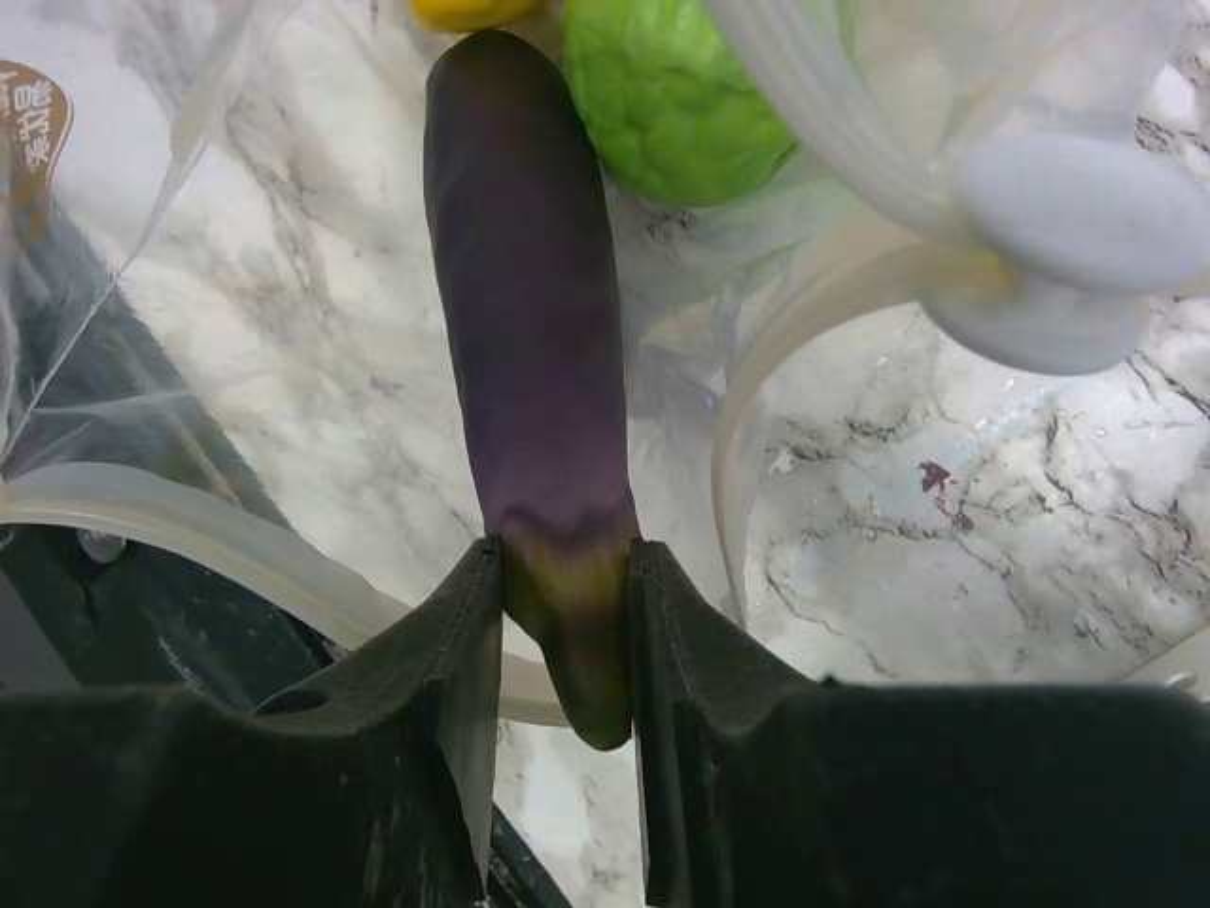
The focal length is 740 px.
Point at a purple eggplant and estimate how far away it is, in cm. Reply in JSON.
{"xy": [515, 197], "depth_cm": 17.5}
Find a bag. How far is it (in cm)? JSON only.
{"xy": [224, 307], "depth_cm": 30.8}
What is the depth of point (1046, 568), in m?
0.223
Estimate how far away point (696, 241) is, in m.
0.243
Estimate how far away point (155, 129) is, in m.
0.307
